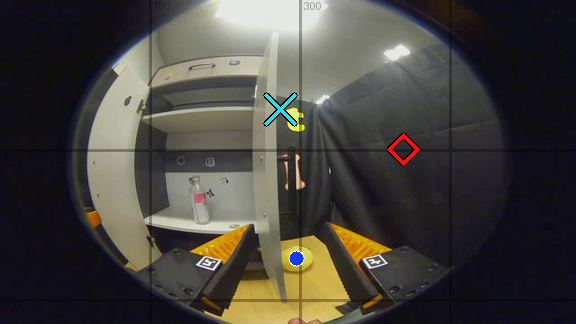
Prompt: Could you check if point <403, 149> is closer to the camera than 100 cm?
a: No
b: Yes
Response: b: Yes

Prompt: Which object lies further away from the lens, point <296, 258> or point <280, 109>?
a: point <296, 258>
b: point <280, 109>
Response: b: point <280, 109>

